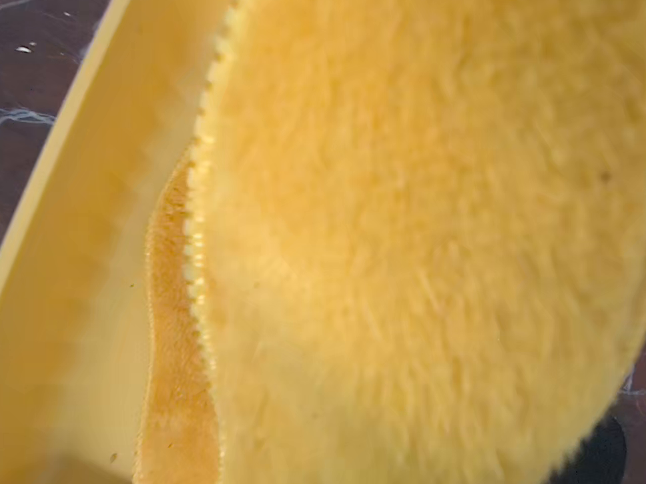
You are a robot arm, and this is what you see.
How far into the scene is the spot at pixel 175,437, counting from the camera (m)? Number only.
0.249

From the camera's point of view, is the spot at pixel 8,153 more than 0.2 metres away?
yes

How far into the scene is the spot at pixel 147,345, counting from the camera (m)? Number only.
0.269

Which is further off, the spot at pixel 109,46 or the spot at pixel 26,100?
spot at pixel 26,100

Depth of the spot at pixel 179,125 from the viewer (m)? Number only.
0.295

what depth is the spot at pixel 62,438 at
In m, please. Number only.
0.255

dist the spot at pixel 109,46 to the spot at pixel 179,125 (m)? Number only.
0.066

